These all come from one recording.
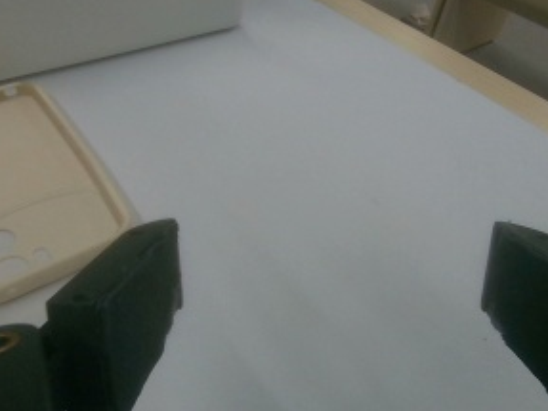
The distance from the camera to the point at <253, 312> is 8.1 inches.
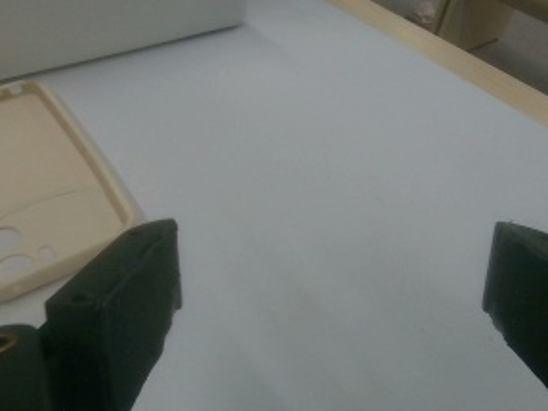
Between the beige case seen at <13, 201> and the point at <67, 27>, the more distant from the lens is the point at <67, 27>.
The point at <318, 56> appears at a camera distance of 15.0 inches.
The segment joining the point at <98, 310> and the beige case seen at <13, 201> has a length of 8.4 inches.
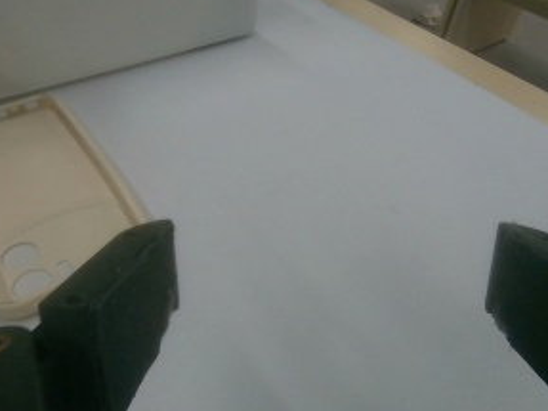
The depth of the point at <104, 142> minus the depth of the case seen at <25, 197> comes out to 1.5 inches.
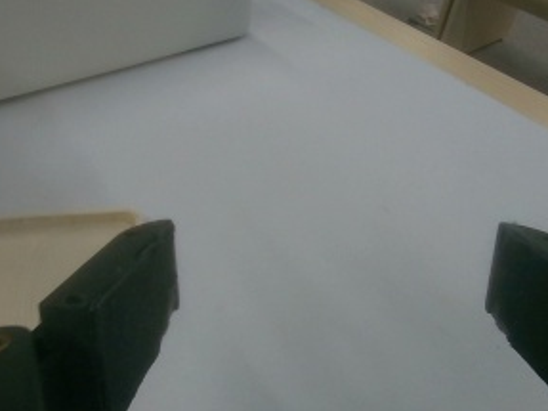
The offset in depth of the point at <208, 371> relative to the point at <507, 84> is -9.2 inches.
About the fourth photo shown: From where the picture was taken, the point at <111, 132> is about 11.9 inches away.
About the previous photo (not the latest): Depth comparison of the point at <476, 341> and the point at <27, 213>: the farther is the point at <27, 213>.
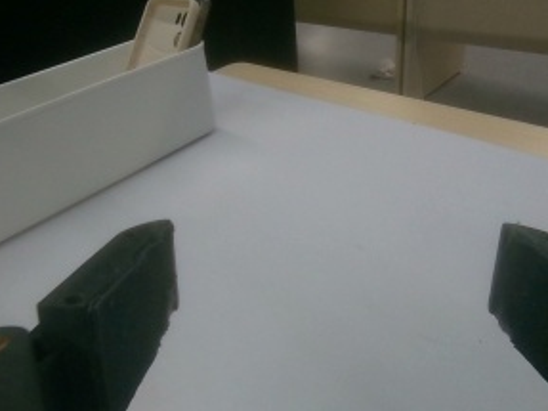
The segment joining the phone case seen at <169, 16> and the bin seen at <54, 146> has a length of 7.6 inches.
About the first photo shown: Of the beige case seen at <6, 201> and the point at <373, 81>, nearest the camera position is the beige case seen at <6, 201>.
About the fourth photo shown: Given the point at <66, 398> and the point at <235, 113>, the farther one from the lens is the point at <235, 113>.
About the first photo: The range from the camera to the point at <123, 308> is 2.8 inches.
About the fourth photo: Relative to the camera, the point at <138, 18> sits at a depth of 13.1 inches.
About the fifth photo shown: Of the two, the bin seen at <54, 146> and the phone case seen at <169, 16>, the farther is the phone case.
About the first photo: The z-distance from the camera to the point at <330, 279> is 8.8 inches.
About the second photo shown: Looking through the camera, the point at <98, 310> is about 2.5 inches away.
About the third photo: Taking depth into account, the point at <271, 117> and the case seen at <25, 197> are 6.8 inches apart.
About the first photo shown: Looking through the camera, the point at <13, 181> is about 9.9 inches away.
